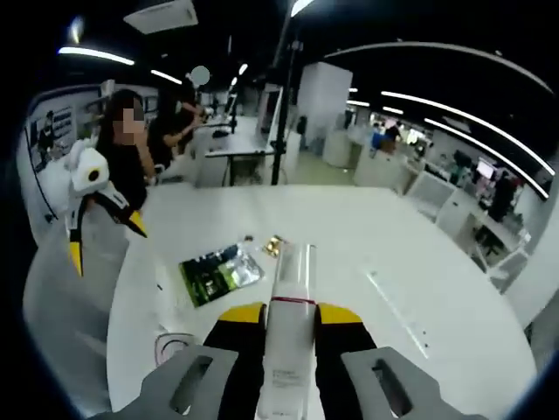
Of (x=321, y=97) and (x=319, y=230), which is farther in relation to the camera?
(x=321, y=97)

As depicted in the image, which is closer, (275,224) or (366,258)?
(366,258)

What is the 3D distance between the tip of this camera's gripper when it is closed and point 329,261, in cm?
31.8

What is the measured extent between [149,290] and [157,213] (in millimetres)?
287

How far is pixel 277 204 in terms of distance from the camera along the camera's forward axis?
615 millimetres

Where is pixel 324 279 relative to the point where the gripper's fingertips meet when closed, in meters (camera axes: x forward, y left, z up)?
(0.254, -0.061, -0.078)

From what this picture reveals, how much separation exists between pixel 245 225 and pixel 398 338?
46.3 cm

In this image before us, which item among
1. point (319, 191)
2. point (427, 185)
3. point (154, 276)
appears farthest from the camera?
point (427, 185)

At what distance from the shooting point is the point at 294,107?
4.182 metres

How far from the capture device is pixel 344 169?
368.9 centimetres

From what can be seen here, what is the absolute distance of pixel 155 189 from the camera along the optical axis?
0.573m

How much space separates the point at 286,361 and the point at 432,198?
6.025ft

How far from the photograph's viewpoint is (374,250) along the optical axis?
491 mm

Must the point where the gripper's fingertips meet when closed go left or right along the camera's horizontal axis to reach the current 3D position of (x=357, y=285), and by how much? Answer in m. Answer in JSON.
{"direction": "right", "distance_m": 0.137}

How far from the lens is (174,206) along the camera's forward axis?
505mm

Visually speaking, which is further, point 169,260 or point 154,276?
point 169,260

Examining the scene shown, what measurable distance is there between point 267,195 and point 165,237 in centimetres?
37.7

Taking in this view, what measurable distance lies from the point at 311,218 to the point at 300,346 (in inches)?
19.73

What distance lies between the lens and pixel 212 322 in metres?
0.255

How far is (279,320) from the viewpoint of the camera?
9.3 centimetres

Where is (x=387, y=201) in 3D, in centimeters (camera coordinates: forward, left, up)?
(82.2, -47.3, 8.1)

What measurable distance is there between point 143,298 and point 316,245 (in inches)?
16.67

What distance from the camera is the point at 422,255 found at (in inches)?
19.81

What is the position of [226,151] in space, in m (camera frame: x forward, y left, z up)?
(0.638, 0.244, 0.251)

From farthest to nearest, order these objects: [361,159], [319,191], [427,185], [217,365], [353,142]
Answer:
[353,142]
[361,159]
[427,185]
[319,191]
[217,365]

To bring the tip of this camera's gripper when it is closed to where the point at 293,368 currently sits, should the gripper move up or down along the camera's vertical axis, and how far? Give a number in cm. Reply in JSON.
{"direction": "down", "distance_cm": 2.6}

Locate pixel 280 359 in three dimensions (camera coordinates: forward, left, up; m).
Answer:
(0.079, 0.006, -0.076)
